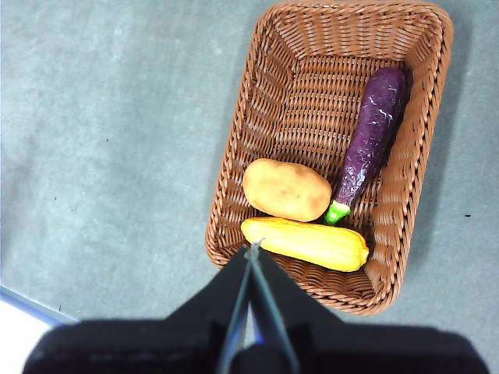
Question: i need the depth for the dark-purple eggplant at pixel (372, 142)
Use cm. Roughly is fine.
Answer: Roughly 34 centimeters from the viewpoint.

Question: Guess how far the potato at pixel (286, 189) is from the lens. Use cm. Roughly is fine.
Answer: About 34 centimeters from the camera.

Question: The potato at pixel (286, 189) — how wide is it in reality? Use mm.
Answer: Something like 56 millimeters.

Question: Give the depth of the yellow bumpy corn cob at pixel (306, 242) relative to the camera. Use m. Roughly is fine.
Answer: About 0.34 meters from the camera.

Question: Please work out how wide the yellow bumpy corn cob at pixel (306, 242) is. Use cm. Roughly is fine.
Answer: 4 centimeters, roughly.

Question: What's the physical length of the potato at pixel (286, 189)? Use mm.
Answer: Approximately 89 millimeters.

